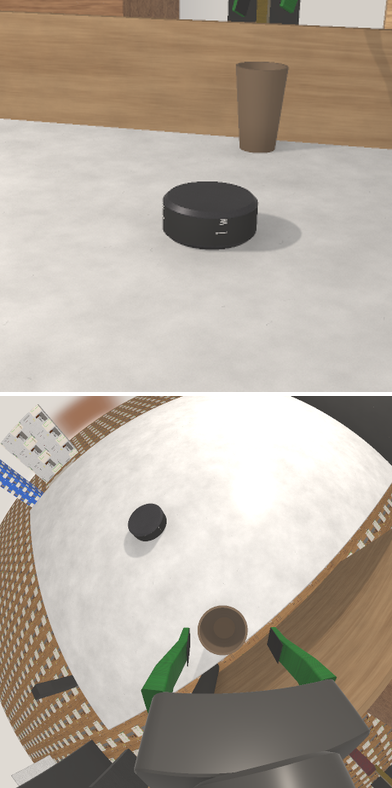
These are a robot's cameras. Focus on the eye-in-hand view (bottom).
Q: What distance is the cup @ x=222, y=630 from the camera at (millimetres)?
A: 327
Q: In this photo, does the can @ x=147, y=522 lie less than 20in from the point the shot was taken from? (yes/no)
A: yes
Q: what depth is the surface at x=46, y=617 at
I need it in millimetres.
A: 1502
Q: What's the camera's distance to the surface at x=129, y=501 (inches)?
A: 16.7
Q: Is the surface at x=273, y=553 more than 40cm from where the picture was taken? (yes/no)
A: no
